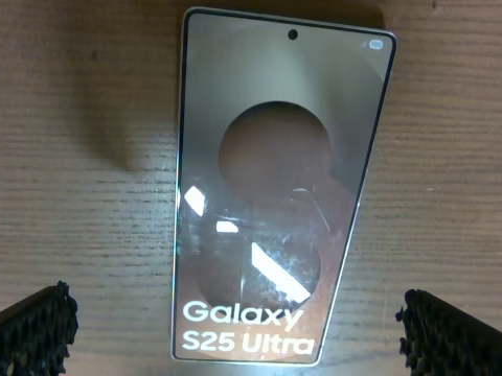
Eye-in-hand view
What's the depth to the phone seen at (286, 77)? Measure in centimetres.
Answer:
12.8
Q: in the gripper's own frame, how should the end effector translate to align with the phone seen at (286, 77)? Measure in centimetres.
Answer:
1.6 to the right and 5.3 up
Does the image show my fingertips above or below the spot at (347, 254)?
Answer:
below
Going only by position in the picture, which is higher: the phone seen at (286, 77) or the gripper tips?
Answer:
the phone seen at (286, 77)
